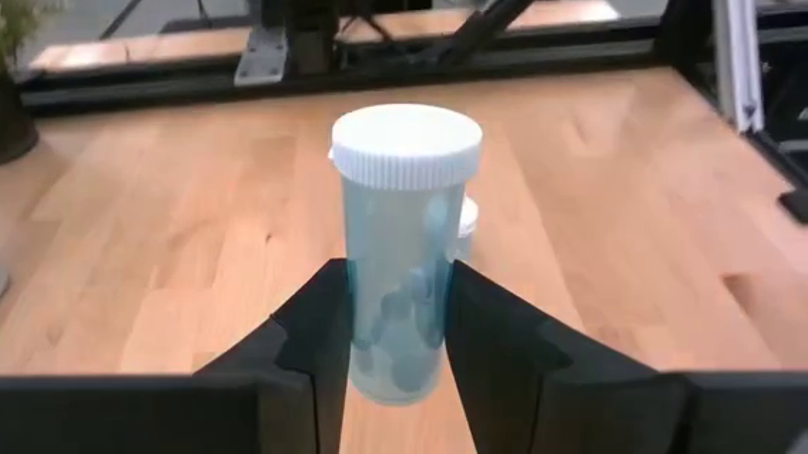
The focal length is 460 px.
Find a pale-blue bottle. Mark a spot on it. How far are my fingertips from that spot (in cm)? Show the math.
Where the fingertips would meet: at (398, 282), depth: about 11.0 cm
Pale-blue bottle: at (402, 246), depth: about 8.2 cm
Forward = object depth - fingertip depth = 8.2 - 11.0 = -2.8 cm
Right of the fingertips: about -0.2 cm
Down from the fingertips: about -1.1 cm
Total distance = sqrt(forward^2 + right^2 + down^2) = sqrt((-2.8)^2 + (-0.2)^2 + (-1.1)^2) = 3.0 cm
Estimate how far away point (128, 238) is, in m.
0.356
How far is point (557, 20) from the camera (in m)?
0.537
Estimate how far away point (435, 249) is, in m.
0.084
